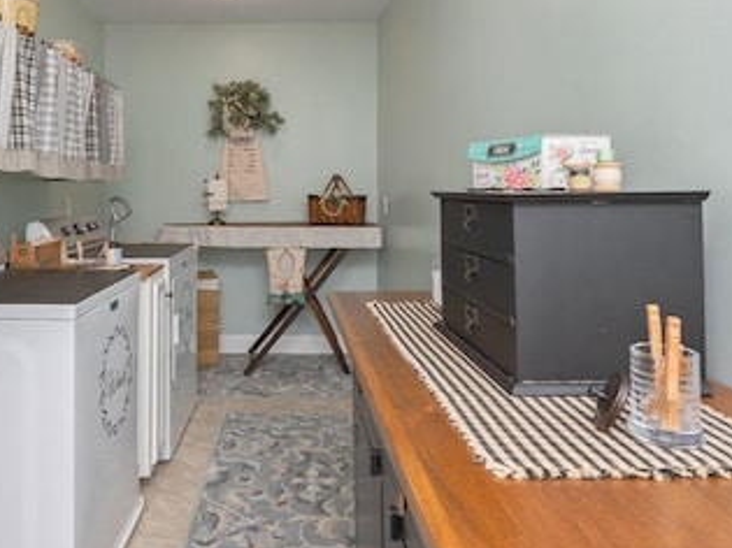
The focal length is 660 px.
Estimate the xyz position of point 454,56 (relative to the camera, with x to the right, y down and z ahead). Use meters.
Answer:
(0.33, -0.86, 2.62)

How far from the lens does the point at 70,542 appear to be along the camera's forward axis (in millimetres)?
1715

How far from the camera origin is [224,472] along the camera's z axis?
112 inches

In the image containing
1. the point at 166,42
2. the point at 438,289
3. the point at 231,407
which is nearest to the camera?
the point at 438,289

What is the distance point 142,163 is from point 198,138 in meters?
0.44

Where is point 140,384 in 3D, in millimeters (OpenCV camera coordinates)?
(-894, 427, 2556)

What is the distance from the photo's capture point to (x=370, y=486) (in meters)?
1.37

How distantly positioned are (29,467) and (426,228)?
6.61 ft

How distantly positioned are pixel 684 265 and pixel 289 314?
353cm

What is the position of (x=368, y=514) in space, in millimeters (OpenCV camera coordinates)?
(-10, 476, 1421)

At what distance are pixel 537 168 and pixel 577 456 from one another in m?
0.53

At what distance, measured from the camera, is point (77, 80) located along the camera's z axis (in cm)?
273

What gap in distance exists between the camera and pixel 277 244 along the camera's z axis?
4.02 meters

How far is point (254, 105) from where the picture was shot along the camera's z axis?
14.4ft

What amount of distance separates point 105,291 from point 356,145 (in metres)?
2.98

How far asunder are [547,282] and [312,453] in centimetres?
226

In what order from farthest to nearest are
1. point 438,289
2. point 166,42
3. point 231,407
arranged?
point 166,42, point 231,407, point 438,289

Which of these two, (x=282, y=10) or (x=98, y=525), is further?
(x=282, y=10)

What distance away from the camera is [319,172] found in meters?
4.66

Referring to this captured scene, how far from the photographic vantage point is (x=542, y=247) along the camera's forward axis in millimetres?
999

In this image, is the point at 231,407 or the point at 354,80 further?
the point at 354,80

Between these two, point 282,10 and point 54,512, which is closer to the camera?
point 54,512

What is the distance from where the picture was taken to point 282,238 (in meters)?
4.01
